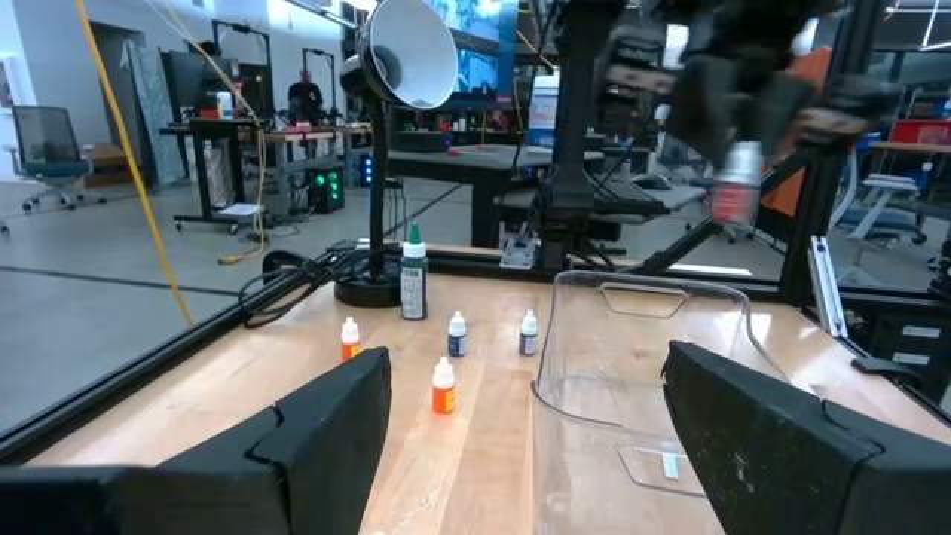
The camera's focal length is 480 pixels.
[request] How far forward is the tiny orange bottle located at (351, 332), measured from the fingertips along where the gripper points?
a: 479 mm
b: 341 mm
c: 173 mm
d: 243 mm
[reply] b
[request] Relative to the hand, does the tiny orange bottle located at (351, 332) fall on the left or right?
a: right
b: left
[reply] b
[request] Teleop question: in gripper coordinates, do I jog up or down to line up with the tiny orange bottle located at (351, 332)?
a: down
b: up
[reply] a
